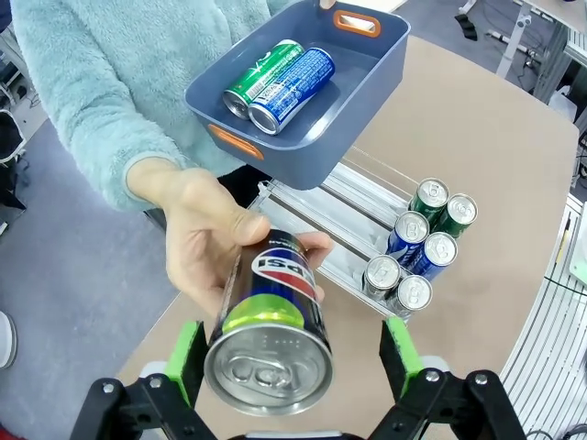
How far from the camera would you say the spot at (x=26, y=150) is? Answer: 220.1 cm
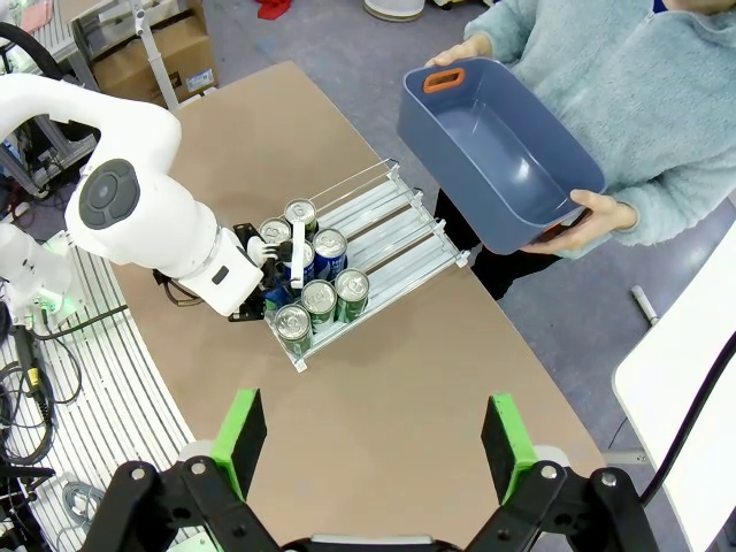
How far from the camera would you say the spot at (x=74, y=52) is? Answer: 115.9 cm
